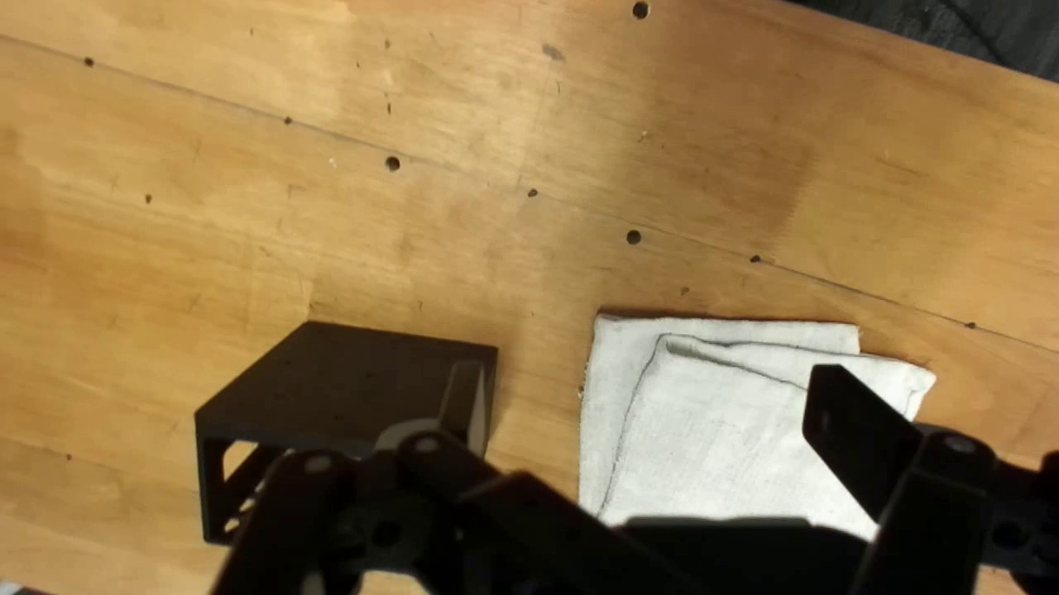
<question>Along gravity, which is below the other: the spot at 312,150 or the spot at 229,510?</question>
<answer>The spot at 312,150 is lower.</answer>
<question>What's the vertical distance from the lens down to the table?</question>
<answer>The camera is at 38.3 centimetres.</answer>
